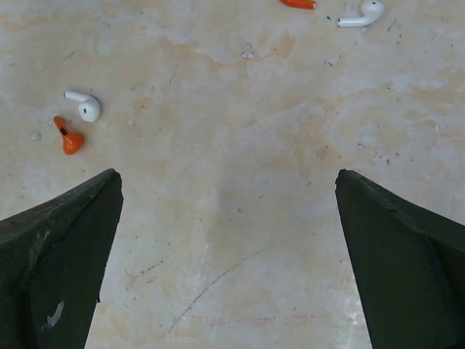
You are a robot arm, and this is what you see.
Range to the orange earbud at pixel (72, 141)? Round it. Around 27 cm
